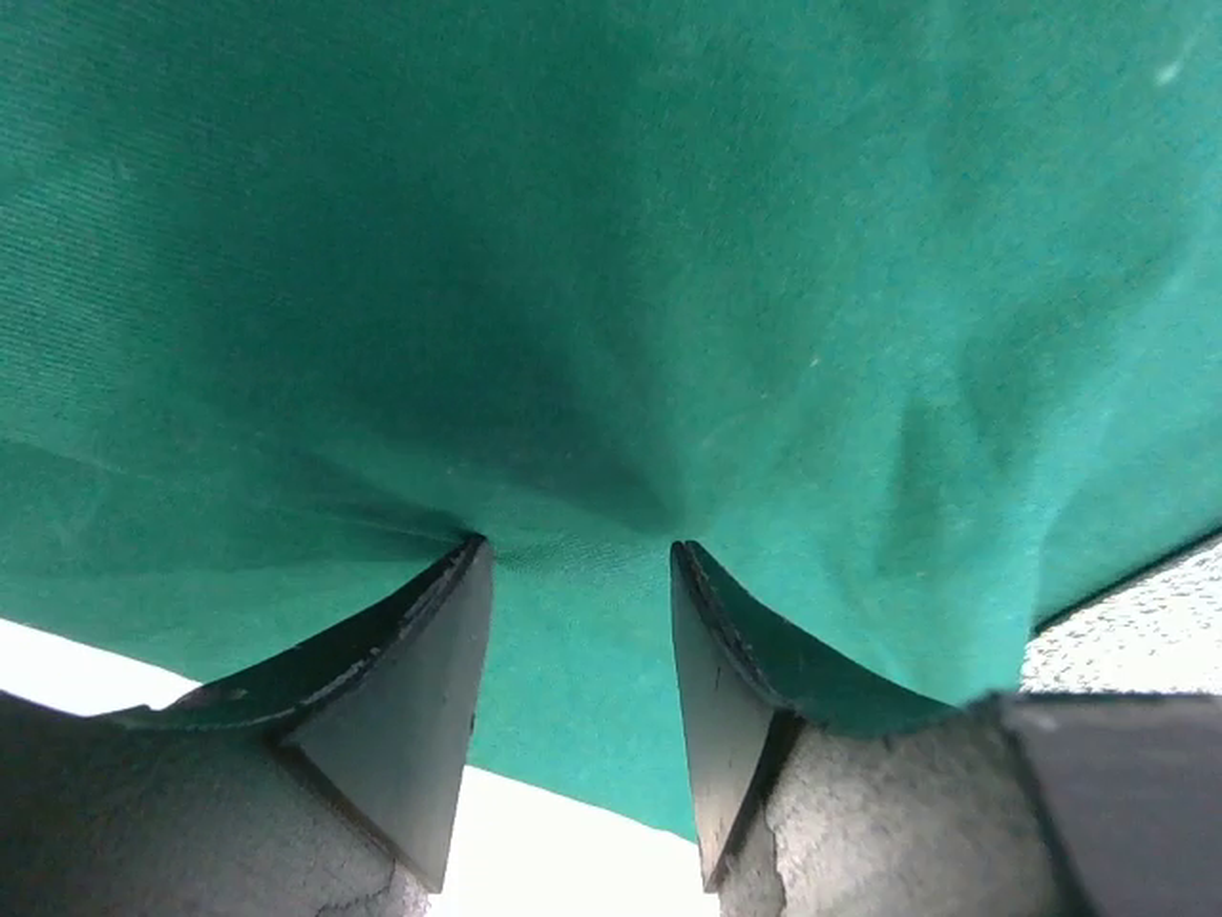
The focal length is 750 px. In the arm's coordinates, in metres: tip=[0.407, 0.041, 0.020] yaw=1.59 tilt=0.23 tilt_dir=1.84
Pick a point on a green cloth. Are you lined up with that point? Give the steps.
Green cloth: at (762, 287)
Where the gripper would land: (578, 539)
Gap right in the picture ≈ 0.030 m
Gap up in the picture ≈ 0.055 m
Picture right, in the arm's axes = (cos(yaw), sin(yaw)) = (cos(1.59), sin(1.59)) = (-0.019, 1.000)
Picture up, in the arm's axes = (-sin(yaw), cos(yaw)) = (-1.000, -0.019)
Move = gap right * picture right + gap up * picture up = 0.030 * (-0.019, 1.000) + 0.055 * (-1.000, -0.019) = (-0.056, 0.029) m
Target = tip + move = (0.407, 0.041) + (-0.056, 0.029) = (0.351, 0.070) m
Length of the move = sqrt((-0.056)^2 + 0.029^2) = 0.063 m
Lined up (within 0.02 m)? 0.063 >= 0.02, so no
